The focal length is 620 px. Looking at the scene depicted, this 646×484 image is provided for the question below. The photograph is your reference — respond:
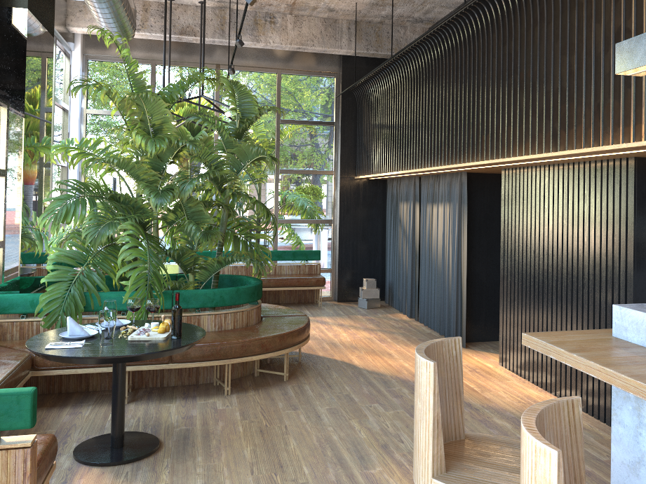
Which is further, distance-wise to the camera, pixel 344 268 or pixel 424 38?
pixel 344 268

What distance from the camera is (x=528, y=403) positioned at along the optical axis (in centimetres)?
524

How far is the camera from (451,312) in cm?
745

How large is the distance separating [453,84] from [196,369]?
3.74m

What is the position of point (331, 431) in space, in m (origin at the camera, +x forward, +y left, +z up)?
(4.64, -0.07, -1.37)

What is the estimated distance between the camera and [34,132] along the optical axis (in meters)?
5.82

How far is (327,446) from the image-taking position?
4.38 meters

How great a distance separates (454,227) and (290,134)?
384 cm

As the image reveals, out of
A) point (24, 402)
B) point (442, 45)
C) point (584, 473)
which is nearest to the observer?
point (584, 473)

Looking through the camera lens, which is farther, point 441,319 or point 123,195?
point 441,319

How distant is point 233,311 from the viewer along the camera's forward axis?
5.92 m

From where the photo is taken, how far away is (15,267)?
555cm

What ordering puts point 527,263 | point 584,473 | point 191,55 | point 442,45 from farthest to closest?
1. point 191,55
2. point 442,45
3. point 527,263
4. point 584,473

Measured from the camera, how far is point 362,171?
9.88 meters

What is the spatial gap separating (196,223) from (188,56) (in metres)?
4.42

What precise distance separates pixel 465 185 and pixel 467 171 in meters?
0.21

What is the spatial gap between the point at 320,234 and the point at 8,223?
5.54 metres

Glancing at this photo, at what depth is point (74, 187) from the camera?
5.86 meters

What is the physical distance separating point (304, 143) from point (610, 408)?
6731mm

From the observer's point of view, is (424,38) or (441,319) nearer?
(424,38)

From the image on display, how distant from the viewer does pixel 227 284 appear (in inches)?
271

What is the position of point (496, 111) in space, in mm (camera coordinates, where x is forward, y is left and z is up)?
(5318, -1529, 1152)

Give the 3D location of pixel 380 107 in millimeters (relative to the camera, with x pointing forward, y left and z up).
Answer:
(8830, -823, 1941)
